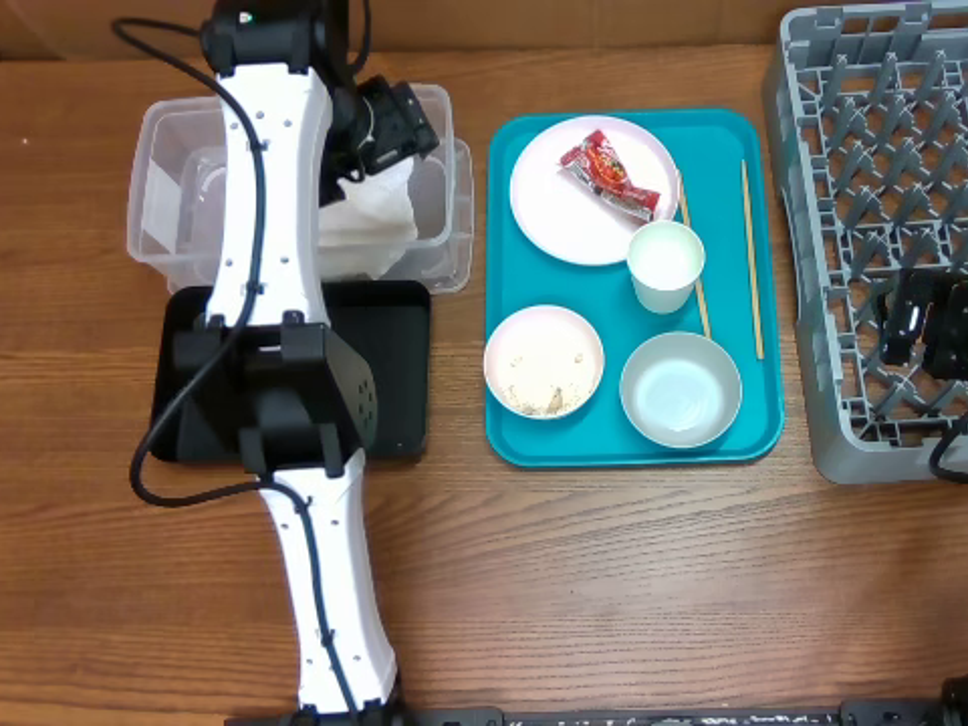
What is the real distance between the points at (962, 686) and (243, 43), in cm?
68.6
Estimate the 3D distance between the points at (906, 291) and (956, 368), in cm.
6.1
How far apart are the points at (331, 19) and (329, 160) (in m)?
0.172
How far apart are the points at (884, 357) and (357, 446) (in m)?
0.360
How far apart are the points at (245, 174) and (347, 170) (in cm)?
20.5
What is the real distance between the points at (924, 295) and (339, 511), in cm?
42.0
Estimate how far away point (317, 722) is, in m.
0.667
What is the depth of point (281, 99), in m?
0.590
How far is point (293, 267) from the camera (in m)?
0.565
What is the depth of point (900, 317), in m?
0.612
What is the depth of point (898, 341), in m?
0.617
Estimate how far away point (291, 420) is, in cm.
60.1
